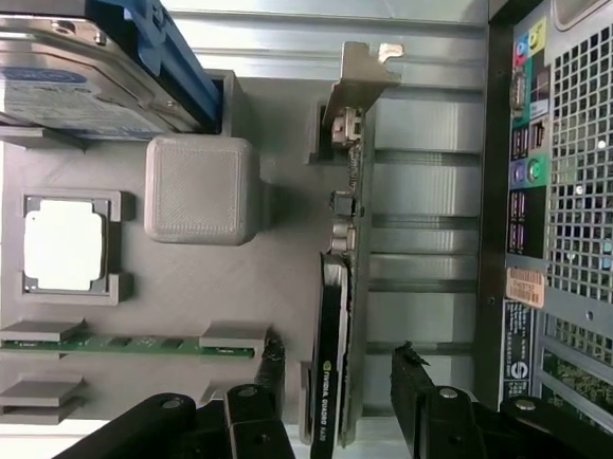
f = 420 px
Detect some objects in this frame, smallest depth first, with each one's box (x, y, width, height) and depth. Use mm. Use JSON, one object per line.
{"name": "gray plastic box", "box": [144, 135, 119, 110], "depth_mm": 109}
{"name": "green RAM stick", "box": [1, 332, 254, 27], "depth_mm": 230}

